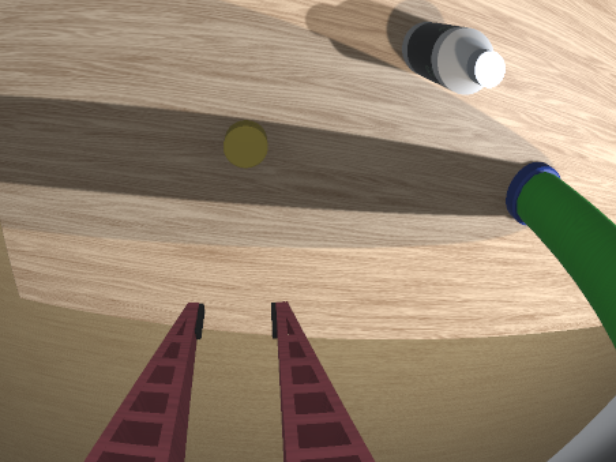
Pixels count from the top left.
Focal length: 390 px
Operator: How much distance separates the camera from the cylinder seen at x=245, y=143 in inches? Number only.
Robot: 15
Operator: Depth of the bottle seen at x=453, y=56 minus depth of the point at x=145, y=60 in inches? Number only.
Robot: -2
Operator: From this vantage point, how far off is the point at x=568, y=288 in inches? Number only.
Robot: 24
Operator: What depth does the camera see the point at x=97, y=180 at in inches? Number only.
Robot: 16
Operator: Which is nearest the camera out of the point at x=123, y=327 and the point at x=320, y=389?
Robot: point at x=320, y=389
